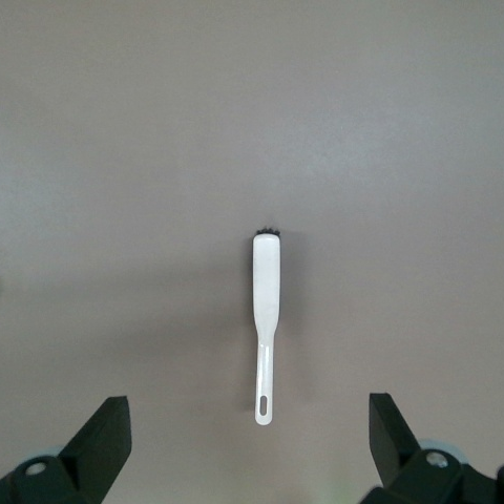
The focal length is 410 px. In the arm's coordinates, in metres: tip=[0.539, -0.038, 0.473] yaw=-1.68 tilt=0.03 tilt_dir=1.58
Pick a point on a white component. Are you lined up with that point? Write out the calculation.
White component: pixel (266, 244)
Spot straight below the gripper: (274, 259)
Error right in the picture ≈ -0.012 m
Error up in the picture ≈ 0.023 m
Picture right, in the arm's axes = (cos(yaw), sin(yaw)) = (cos(-1.68), sin(-1.68)) = (-0.109, -0.994)
Picture up, in the arm's axes = (-sin(yaw), cos(yaw)) = (0.994, -0.109)
Move = error right * picture right + error up * picture up = -0.012 * (-0.109, -0.994) + 0.023 * (0.994, -0.109) = (0.024, 0.009) m
Goal = tip + move = (0.539, -0.038) + (0.024, 0.009) = (0.563, -0.029) m
Distance to move = sqrt(0.024^2 + 0.009^2) = 0.026 m
Lined up (within 0.02 m)? 0.026 >= 0.02, so no
